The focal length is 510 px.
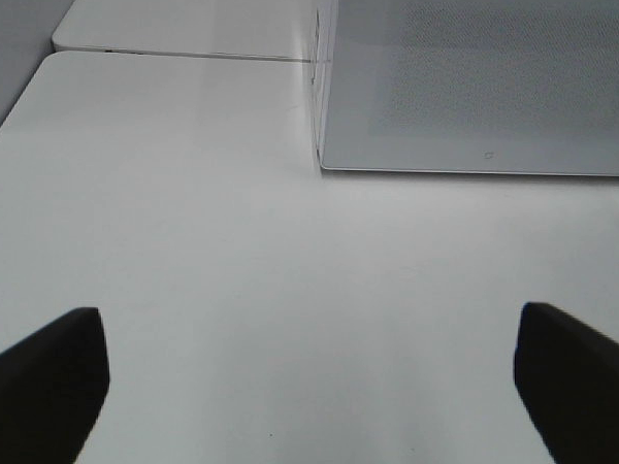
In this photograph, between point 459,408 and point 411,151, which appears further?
point 411,151

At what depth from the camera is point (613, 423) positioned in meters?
0.089

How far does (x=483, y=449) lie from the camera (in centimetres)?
37.4

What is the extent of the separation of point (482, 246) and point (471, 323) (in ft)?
0.291

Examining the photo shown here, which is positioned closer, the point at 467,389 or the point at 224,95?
the point at 467,389

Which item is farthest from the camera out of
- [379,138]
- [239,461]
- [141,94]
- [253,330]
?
[141,94]

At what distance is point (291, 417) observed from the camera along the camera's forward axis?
38.1cm

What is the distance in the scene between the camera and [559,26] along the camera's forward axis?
0.419m

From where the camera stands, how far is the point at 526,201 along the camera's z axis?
536mm

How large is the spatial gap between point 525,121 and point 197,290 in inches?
13.72

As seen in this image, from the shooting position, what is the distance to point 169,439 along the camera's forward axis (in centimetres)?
36.7

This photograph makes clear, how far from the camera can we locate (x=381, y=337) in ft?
1.396

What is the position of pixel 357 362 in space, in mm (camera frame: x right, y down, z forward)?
(38, 104, 411)

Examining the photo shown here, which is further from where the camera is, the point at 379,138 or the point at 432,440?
the point at 379,138

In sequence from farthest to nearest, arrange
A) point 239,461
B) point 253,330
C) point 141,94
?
point 141,94 > point 253,330 > point 239,461

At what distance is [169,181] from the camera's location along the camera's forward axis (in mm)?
526

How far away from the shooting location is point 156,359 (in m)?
0.403

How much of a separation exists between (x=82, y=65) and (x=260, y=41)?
0.771ft

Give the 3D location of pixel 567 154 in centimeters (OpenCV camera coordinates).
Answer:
(26.7, -8.1, 52.5)

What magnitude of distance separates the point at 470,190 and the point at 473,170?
21 millimetres

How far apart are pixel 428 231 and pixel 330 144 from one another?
13.0cm

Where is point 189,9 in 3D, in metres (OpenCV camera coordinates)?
(-0.179, -0.332, 0.753)

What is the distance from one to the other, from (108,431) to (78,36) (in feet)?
1.776
